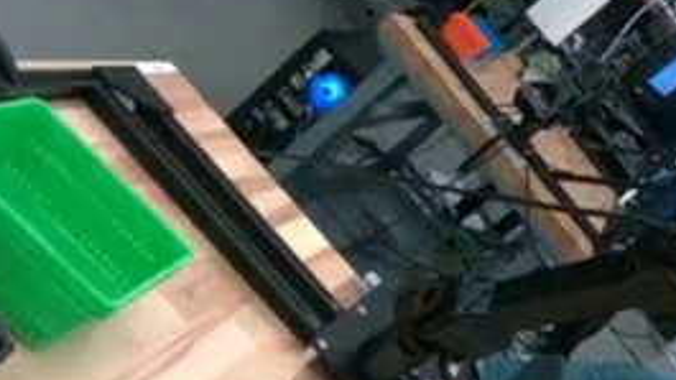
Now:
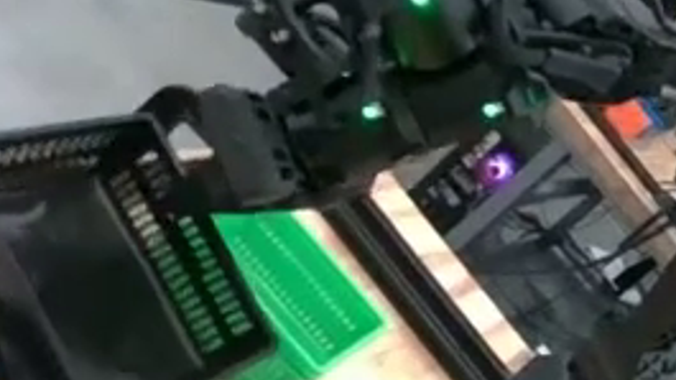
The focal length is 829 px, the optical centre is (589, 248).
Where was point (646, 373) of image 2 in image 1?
[483, 298]
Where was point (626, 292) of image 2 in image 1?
[467, 217]
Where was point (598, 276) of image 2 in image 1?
[438, 202]
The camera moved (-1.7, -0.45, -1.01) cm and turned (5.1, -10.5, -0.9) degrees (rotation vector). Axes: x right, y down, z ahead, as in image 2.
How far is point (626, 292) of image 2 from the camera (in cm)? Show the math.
Same point in image 1: (467, 217)
Lens distortion: small
With the camera's turn undone = (467, 217) rotated by (-5.1, 10.5, 0.9) degrees = (620, 290)
Disparity in x = 620 - 626 = -6 px, too small to triangulate
Depth by eye ~ 288.6 cm
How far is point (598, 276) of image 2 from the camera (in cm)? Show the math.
Same point in image 1: (438, 202)
Lens distortion: small
With the camera's turn undone = (438, 202) rotated by (-5.1, 10.5, 0.9) degrees = (592, 275)
Disparity in x = 592 - 598 = -6 px, too small to triangulate
Depth by eye ~ 294.2 cm
